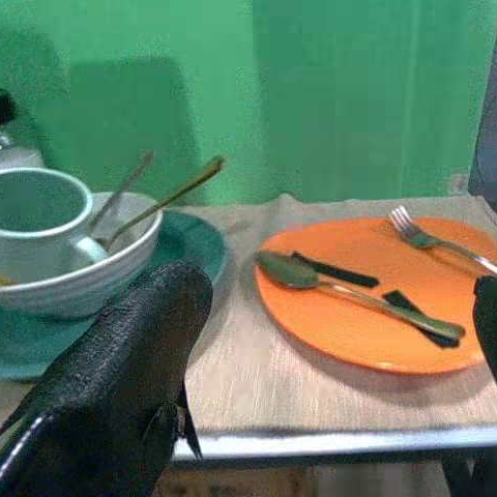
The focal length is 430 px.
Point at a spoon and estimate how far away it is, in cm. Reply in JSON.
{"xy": [285, 269], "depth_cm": 36.5}
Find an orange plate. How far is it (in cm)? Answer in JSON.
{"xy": [434, 276], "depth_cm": 37.5}
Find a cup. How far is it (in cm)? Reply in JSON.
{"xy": [29, 211], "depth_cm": 32.7}
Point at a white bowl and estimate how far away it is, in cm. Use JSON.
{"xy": [76, 294], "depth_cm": 29.7}
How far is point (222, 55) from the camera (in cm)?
44.2
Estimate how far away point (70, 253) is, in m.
0.296
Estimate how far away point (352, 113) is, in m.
0.474
